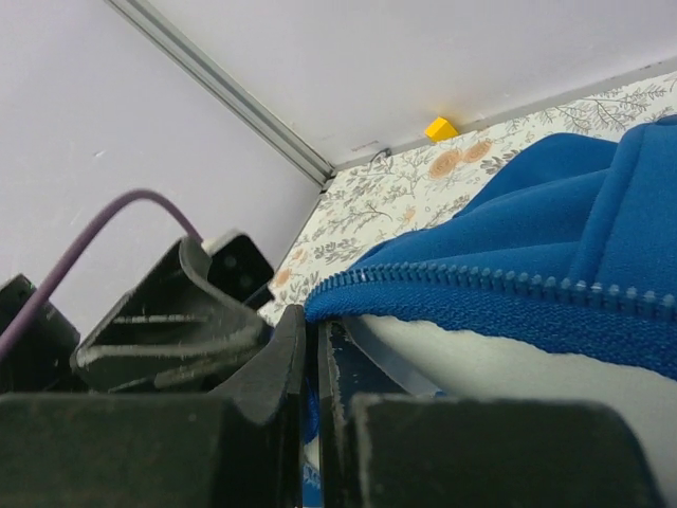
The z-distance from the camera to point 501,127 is 44.3 centimetres.
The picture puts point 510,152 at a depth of 40.9 centimetres.
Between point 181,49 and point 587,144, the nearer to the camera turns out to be point 587,144.
